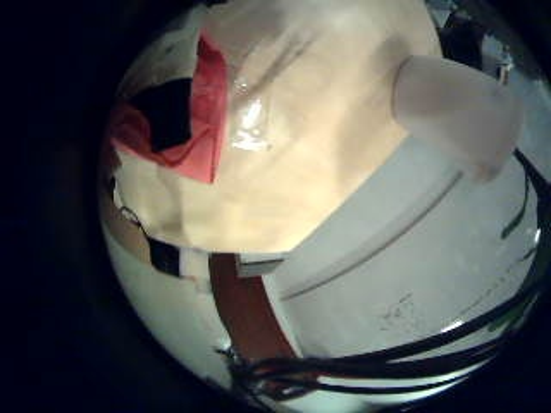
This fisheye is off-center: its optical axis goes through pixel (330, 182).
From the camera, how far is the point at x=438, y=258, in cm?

Looks like 46.1 centimetres.

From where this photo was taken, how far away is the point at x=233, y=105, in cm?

Close to 10.3 centimetres.

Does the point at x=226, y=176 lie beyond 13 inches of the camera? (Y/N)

N

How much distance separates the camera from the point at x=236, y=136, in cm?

About 12.5 centimetres.

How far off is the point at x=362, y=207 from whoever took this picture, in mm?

797 millimetres, roughly.

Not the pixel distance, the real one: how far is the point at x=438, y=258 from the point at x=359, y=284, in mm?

Close to 495 millimetres.

